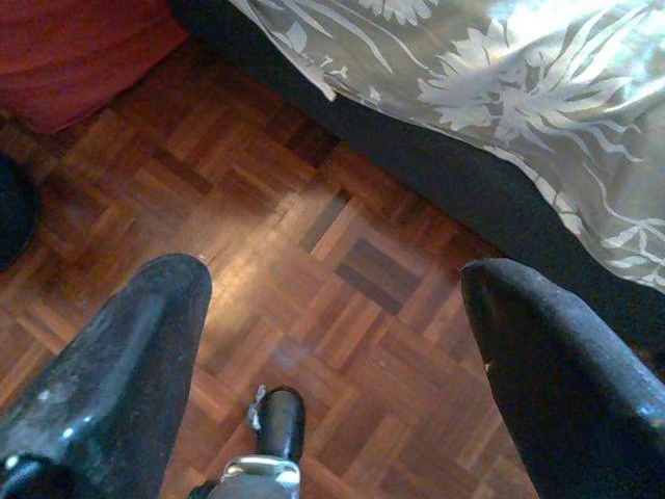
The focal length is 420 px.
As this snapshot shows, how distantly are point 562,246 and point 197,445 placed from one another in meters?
0.602

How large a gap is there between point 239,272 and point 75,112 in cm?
39.7

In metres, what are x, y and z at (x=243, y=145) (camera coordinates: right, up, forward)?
(-0.155, 0.180, 0.732)

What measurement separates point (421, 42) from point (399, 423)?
0.547m

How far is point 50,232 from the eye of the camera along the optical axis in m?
0.712

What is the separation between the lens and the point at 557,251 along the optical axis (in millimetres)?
538

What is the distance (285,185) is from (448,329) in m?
0.363

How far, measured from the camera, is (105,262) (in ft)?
2.305

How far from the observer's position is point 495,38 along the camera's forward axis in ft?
1.078

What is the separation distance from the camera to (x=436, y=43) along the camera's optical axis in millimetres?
360

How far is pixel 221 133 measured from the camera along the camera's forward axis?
2.415ft

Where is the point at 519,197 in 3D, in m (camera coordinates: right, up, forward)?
(0.221, 0.060, 0.492)

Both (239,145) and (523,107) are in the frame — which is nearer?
(523,107)

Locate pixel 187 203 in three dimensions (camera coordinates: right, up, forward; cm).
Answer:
(-24.8, 7.7, 71.7)

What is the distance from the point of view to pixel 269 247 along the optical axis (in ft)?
2.308

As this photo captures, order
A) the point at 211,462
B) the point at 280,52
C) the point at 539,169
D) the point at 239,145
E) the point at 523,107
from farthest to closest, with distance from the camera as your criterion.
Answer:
the point at 239,145
the point at 211,462
the point at 280,52
the point at 539,169
the point at 523,107

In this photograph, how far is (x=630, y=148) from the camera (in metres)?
0.334

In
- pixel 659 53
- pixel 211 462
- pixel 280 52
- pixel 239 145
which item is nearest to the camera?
pixel 659 53

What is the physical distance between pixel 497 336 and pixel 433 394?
0.634m

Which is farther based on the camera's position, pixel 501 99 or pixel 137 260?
pixel 137 260

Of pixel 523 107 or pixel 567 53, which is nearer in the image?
pixel 567 53

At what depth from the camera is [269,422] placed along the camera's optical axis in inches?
24.47

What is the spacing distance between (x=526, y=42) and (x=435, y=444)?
57.9cm
